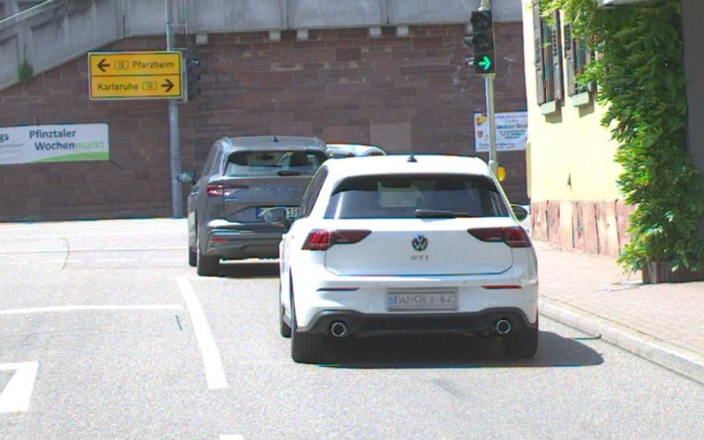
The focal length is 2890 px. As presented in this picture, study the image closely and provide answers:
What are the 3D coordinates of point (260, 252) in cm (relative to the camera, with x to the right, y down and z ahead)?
(-104, 36, 3315)

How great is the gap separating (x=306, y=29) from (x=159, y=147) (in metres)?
4.11

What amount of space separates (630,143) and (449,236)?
13156mm

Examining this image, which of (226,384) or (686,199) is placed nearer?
(226,384)

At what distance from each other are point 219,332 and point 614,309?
329cm

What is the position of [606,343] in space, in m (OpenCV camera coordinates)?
(1.94, 0.93, 21.93)

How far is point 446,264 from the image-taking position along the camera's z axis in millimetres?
19666

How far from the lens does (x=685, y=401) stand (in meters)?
17.2

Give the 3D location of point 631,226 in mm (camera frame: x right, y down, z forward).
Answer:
(3174, 79, 32766)

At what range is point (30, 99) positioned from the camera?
209ft

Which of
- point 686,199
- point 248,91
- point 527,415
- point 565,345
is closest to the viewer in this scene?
point 527,415

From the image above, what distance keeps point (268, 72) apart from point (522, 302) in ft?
147

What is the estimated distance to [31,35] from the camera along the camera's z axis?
209 ft

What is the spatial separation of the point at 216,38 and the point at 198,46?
513 mm

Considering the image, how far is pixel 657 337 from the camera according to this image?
21.0 meters

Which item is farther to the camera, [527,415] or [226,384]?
[226,384]

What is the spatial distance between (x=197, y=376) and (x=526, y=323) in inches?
90.7

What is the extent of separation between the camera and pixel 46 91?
63.7m

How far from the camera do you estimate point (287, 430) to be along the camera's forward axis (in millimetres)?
15734

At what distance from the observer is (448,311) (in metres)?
19.6

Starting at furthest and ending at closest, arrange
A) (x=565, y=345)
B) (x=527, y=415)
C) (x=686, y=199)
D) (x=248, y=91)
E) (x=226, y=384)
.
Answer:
(x=248, y=91) → (x=686, y=199) → (x=565, y=345) → (x=226, y=384) → (x=527, y=415)

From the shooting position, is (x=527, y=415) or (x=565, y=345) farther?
(x=565, y=345)

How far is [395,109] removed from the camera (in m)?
64.3
